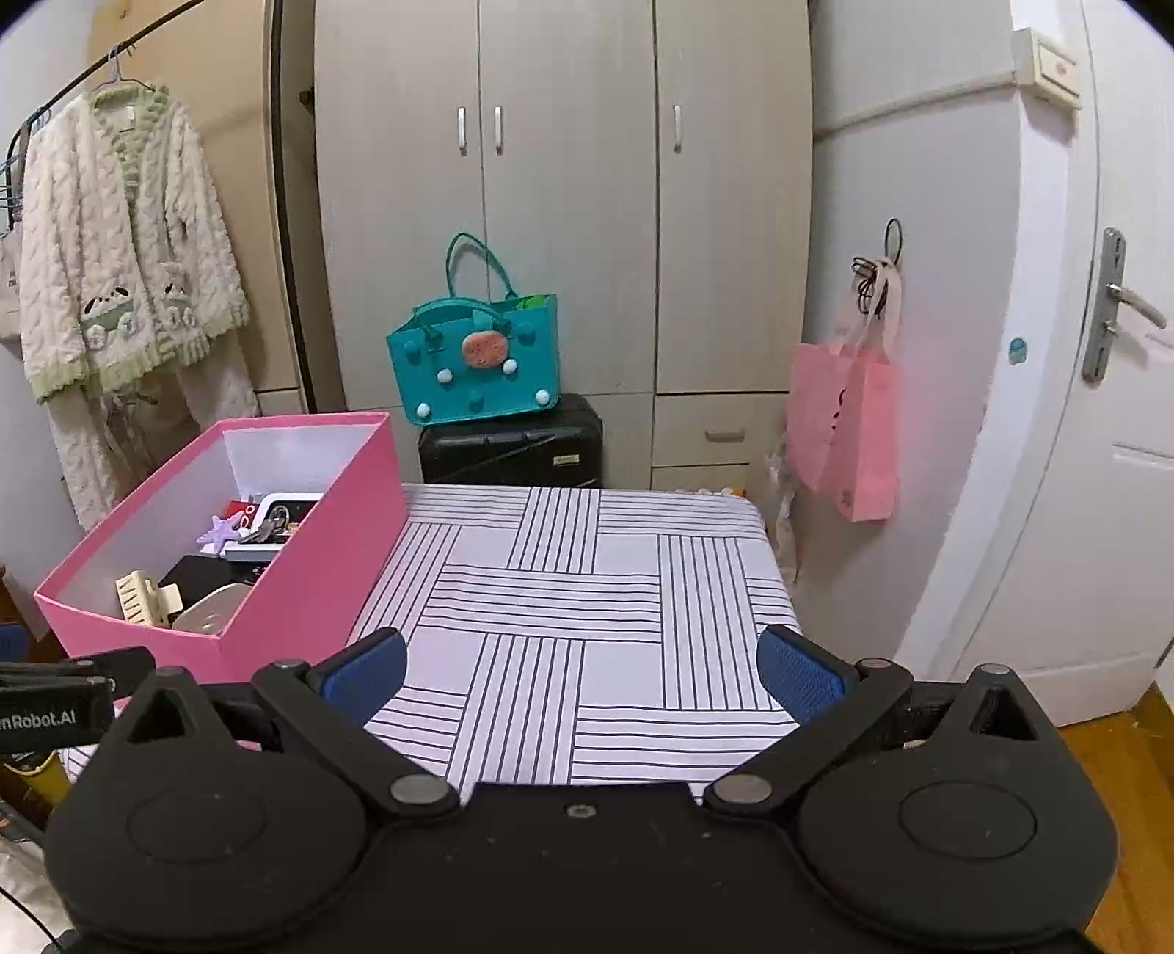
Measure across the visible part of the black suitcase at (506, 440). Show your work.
True size ≈ 35.9 cm
Opposite edges: (419, 440), (602, 440)
Size in the image = 602 − 419 = 183 px
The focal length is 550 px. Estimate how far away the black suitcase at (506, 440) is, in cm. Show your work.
Depth = focal length × true size ÷ size in the image = 550 × 35.9 ÷ 183 = 107.9 cm
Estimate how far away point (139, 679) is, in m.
0.158
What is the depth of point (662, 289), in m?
1.115
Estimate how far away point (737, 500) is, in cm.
56.6
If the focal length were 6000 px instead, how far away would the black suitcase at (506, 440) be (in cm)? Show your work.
Depth = focal length × true size ÷ size in the image = 6000 × 35.9 ÷ 183 = 1177.0 cm
